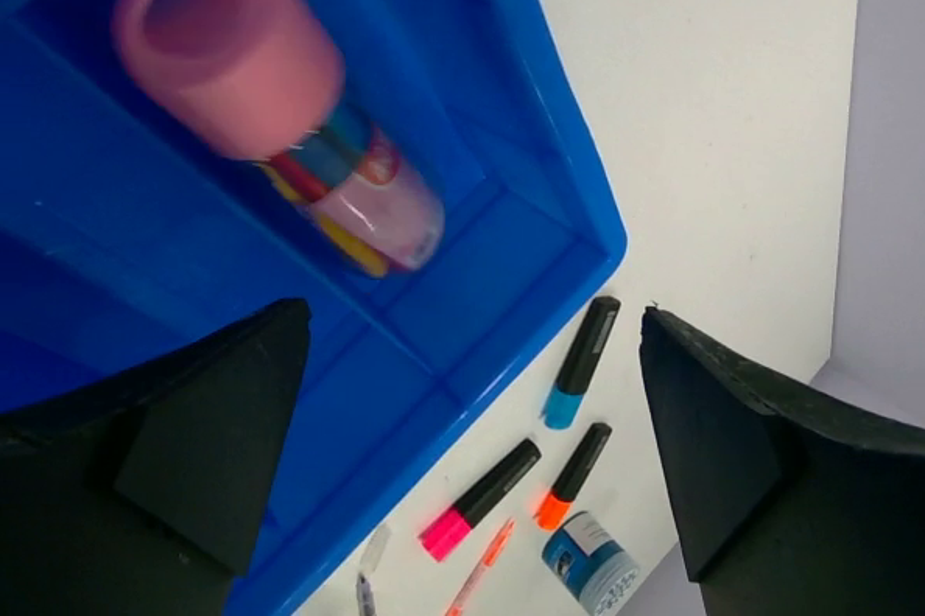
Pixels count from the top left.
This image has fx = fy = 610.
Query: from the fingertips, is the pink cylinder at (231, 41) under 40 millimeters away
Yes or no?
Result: no
